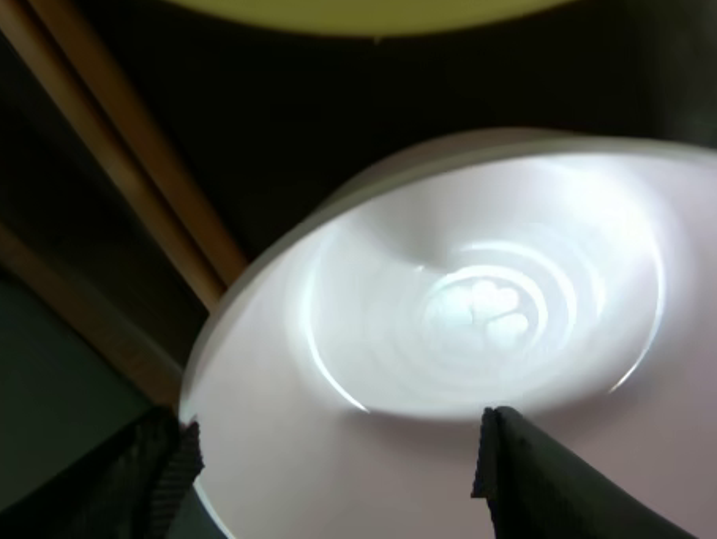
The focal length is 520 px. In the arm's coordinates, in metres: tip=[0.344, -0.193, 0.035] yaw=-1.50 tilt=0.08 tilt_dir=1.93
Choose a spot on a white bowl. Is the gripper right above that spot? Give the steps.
White bowl: at (564, 277)
Where the gripper would land: (333, 320)
Error right in the picture ≈ 0.053 m
Error up in the picture ≈ 0.015 m
Picture right, in the arm's axes = (cos(yaw), sin(yaw)) = (cos(-1.50), sin(-1.50)) = (0.071, -0.997)
Picture up, in the arm's axes = (-sin(yaw), cos(yaw)) = (0.997, 0.071)
Move = error right · picture right + error up · picture up = 0.053 · (0.071, -0.997) + 0.015 · (0.997, 0.071) = (0.019, -0.052) m
New position = tip + move = (0.344, -0.193) + (0.019, -0.052) = (0.363, -0.245) m
Distance to move = √(0.019² + (-0.052)²) = 0.055 m
Lined up (within 0.02 m)? 0.055 ≥ 0.02, so no
